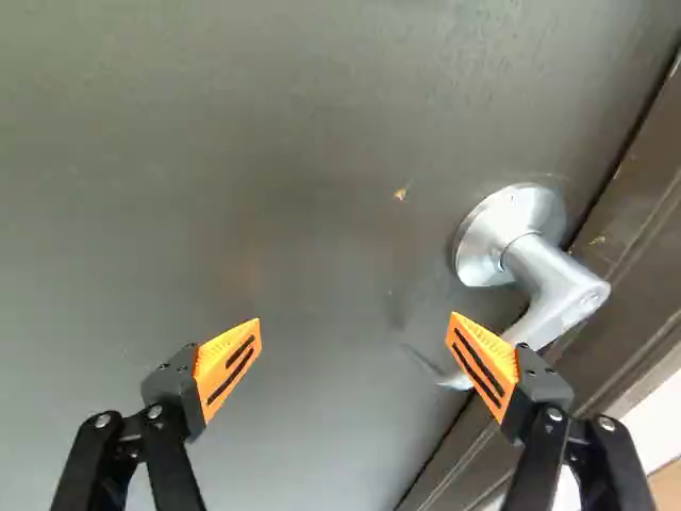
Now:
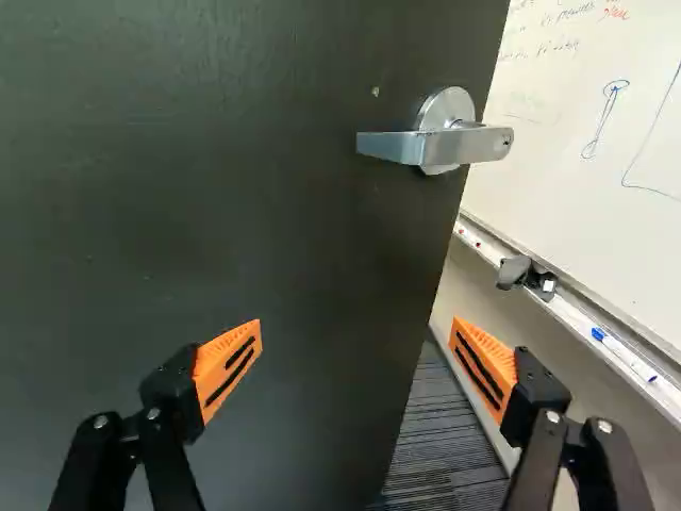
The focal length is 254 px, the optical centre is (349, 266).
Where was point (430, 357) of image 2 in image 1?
hidden
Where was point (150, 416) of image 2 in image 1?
on the gripper
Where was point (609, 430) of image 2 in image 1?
on the gripper
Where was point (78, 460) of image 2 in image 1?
on the gripper
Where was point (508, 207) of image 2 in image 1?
hidden
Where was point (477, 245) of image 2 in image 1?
hidden
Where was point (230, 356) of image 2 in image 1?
on the gripper
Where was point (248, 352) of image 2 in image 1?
on the gripper
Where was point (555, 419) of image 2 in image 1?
on the gripper
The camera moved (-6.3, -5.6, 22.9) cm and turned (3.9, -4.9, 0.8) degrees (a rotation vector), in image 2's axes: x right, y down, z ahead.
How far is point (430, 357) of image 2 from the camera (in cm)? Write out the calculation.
In image 1: hidden, so can't triangulate
Depth by eye: about 127.1 cm
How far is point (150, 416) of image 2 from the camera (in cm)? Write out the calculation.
In image 1: it moves with the camera, so can't triangulate
Depth by eye: about 10.0 cm
